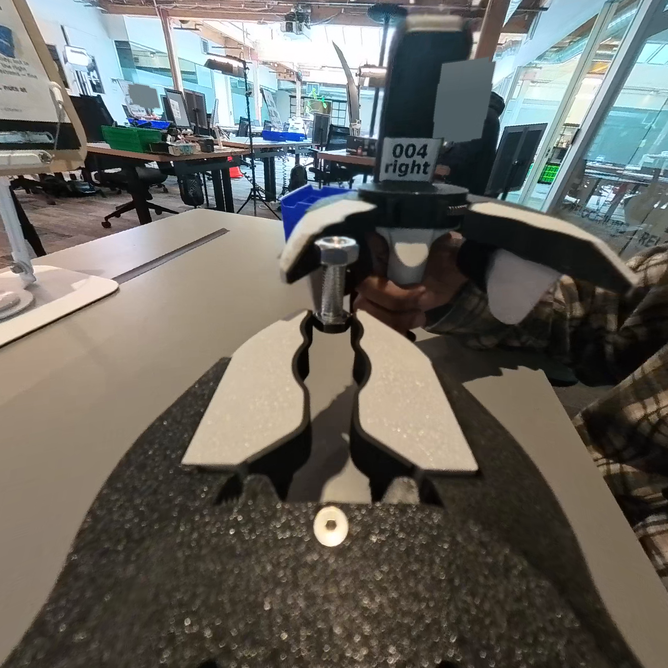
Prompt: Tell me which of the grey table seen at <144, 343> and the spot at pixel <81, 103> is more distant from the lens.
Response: It's the spot at pixel <81, 103>.

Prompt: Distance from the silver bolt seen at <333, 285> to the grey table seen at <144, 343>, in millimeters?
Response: About 288 mm, straight-line.

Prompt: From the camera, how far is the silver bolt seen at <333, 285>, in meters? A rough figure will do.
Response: The camera is 0.11 m from the silver bolt seen at <333, 285>.

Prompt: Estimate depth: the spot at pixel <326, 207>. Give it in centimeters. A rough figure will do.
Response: About 15 cm from the camera.

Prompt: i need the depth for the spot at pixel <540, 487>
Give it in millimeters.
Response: About 60 mm.

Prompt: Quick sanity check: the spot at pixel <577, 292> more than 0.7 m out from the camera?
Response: No

